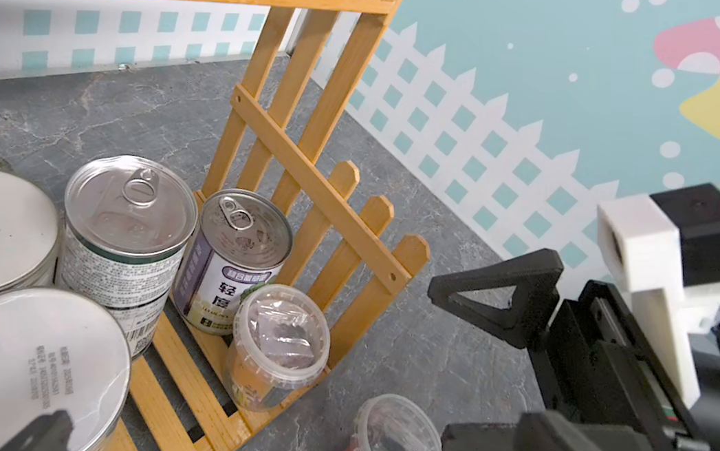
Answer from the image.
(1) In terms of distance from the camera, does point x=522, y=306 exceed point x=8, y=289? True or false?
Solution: true
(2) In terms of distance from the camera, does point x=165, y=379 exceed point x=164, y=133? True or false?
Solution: false
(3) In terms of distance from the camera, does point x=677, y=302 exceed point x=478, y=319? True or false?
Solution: false
